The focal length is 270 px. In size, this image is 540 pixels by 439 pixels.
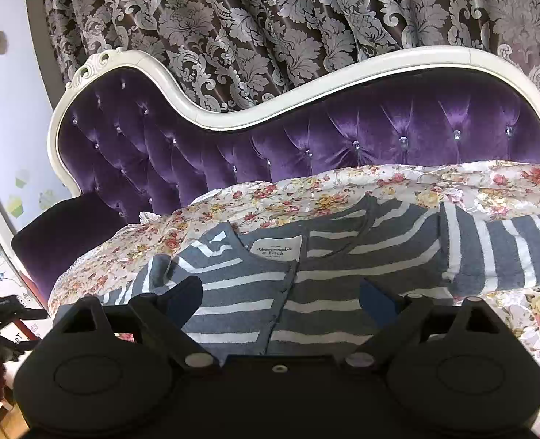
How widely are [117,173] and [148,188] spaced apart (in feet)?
0.372

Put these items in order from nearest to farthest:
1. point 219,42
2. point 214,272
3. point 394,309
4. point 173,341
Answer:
1. point 173,341
2. point 394,309
3. point 214,272
4. point 219,42

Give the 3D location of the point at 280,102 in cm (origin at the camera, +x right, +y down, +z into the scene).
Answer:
(2.0, -23.6, 51.8)

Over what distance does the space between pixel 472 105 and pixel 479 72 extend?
0.211 feet

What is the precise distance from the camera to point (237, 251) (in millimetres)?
364

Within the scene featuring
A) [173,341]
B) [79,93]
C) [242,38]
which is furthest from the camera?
[79,93]

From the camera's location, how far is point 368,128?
42.3cm

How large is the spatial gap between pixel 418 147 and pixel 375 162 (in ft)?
0.265

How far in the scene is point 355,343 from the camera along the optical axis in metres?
0.189

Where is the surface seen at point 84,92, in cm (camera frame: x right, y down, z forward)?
(-58.2, -39.0, 63.7)

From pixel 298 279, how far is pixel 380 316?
0.180 meters

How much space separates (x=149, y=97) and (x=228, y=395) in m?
0.758

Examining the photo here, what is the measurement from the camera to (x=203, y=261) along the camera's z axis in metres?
0.392

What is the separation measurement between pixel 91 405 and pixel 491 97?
52.2 cm

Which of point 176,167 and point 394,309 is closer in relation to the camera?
point 394,309

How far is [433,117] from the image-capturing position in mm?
359

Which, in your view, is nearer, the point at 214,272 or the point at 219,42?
the point at 214,272

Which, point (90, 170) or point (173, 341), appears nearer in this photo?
point (173, 341)

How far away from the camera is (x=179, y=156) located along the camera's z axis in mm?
662

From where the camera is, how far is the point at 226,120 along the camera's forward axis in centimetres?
60.3

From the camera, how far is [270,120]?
543 millimetres

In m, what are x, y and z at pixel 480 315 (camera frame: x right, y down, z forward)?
(0.070, 0.032, 0.067)

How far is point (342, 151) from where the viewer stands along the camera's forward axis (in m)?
0.465
